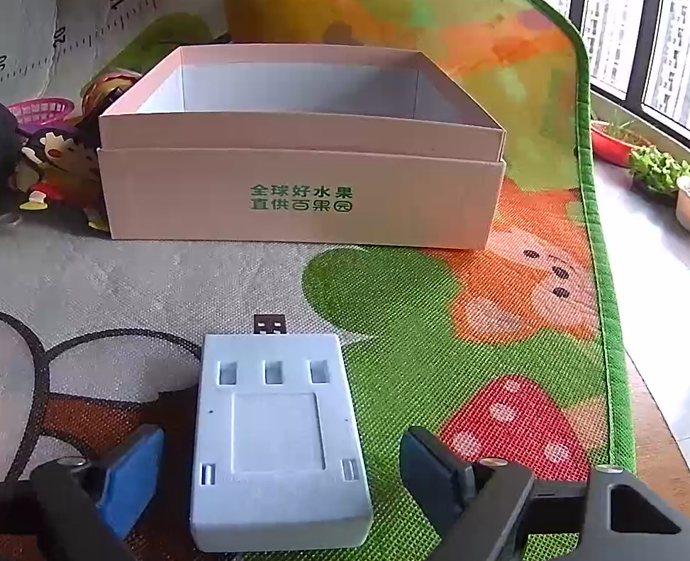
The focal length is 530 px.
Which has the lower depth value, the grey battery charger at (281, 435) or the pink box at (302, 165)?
the grey battery charger
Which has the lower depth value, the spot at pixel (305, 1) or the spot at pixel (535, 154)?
the spot at pixel (535, 154)
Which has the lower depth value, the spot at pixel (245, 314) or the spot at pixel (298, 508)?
the spot at pixel (298, 508)
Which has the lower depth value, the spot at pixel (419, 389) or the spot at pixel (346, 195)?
the spot at pixel (419, 389)
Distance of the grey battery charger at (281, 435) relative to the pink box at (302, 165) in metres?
approx. 0.143 m
